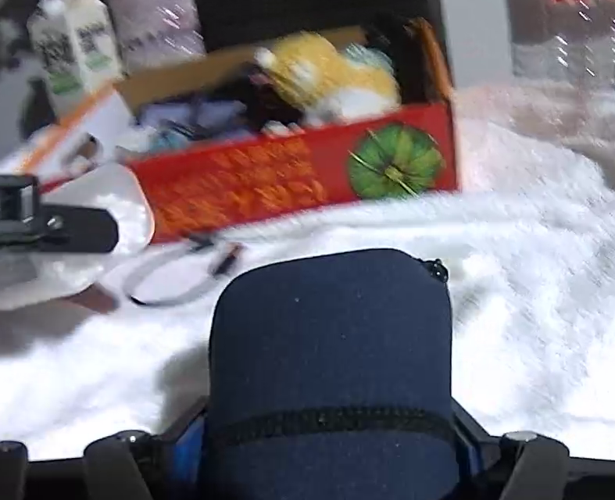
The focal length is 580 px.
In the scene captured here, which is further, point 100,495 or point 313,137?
point 313,137

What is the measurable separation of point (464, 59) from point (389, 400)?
0.640 metres

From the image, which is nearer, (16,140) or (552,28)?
(552,28)

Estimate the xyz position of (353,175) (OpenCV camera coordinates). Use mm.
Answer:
(29, -47, 361)

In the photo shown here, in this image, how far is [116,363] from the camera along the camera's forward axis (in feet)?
0.896

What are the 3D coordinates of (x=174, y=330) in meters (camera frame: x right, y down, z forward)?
(-0.065, 0.039, 0.276)

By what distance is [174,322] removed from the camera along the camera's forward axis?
11.08 inches

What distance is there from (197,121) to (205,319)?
302 mm

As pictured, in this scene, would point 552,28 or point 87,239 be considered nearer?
point 87,239

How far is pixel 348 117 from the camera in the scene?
1.237ft

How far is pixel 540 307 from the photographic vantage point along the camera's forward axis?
0.239 metres

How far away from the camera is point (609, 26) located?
0.550 m

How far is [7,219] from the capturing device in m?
0.174

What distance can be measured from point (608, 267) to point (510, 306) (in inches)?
2.60

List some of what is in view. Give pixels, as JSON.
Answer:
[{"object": "pouch", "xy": [330, 373]}]

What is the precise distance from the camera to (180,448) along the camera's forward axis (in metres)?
0.105

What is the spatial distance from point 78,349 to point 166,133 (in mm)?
261

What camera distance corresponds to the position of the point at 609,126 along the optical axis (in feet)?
1.118
